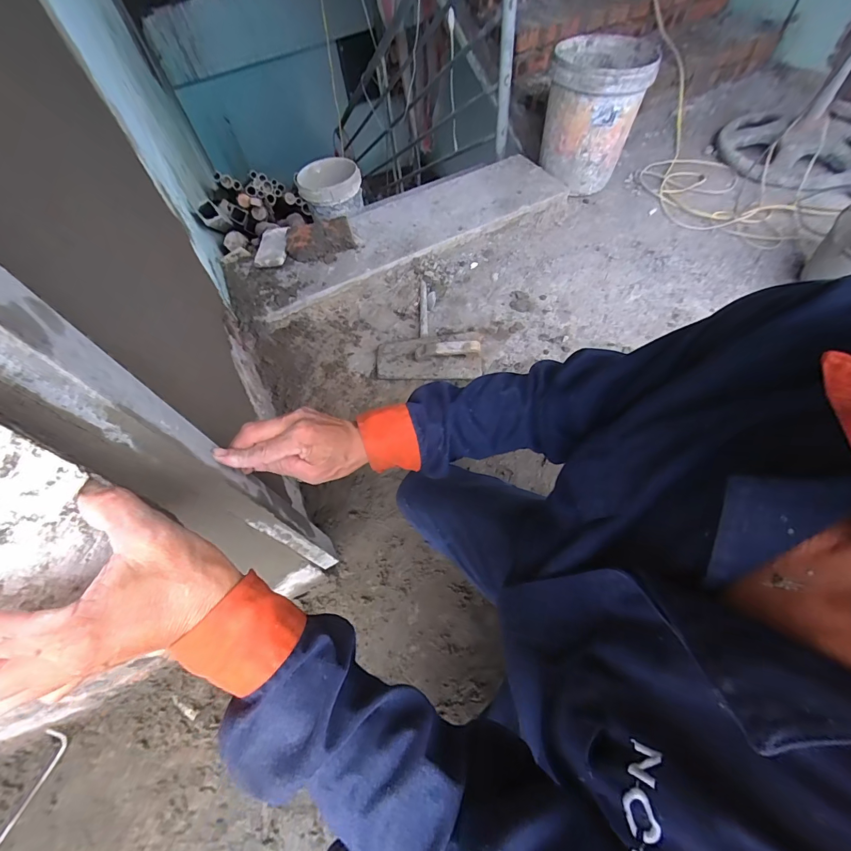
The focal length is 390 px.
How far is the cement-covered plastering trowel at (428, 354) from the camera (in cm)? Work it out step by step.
Endpoints: (376, 357), (482, 357)
Physical size ≈ 28.3 cm
Size in the image = 482 - 376 = 106 px
Depth = focal length × physical size / size in the image = 390 × 28.3 / 106 = 104.1 cm
